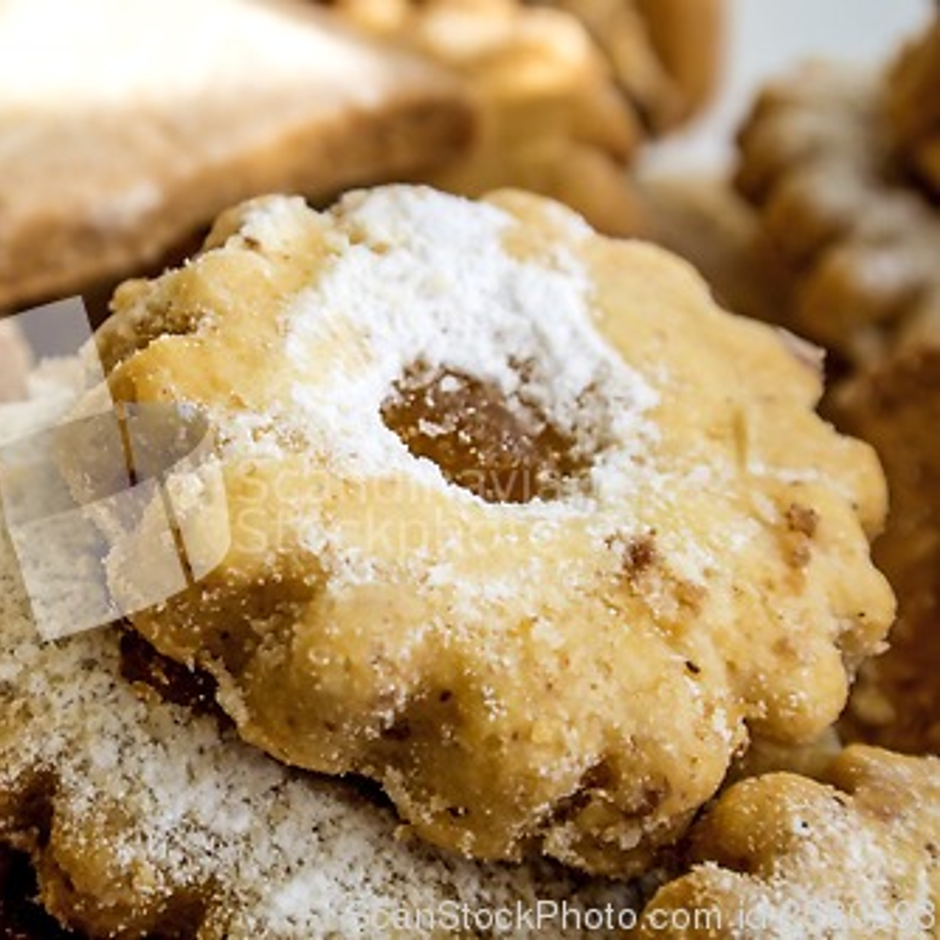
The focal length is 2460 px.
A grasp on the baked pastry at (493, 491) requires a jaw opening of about 51mm.
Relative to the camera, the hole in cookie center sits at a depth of 161mm.
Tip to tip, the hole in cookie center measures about 13mm.
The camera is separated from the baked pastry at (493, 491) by 157mm.
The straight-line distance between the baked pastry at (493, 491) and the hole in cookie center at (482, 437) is 6mm.
